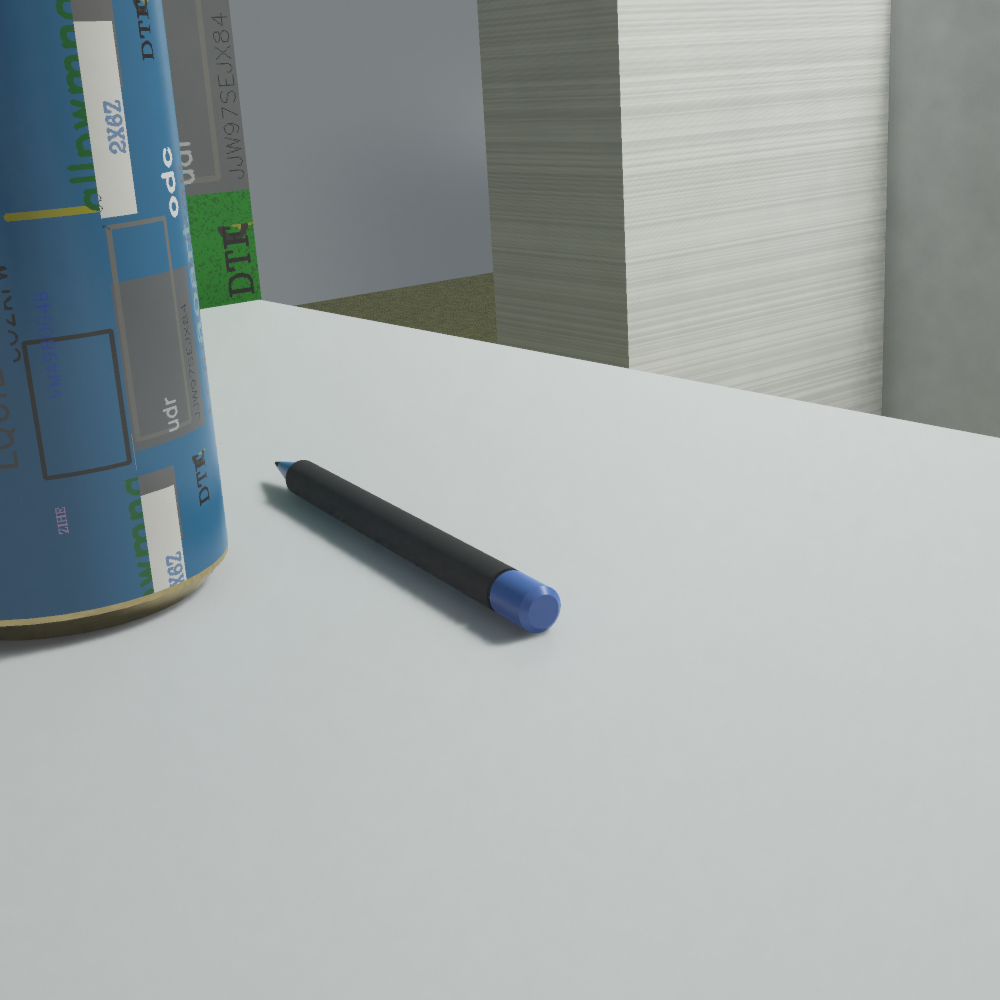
The estimated depth of the pen seen at (427, 547) from the camera is 8.8in.
The estimated depth of the spot at (495, 701) from the camera is 7.1in.
The estimated depth of the spot at (189, 186) from the camera is 20.7in.
The estimated depth of the spot at (11, 307) from the camera is 7.6in.
The estimated depth of the spot at (23, 461) from the camera is 7.8in.
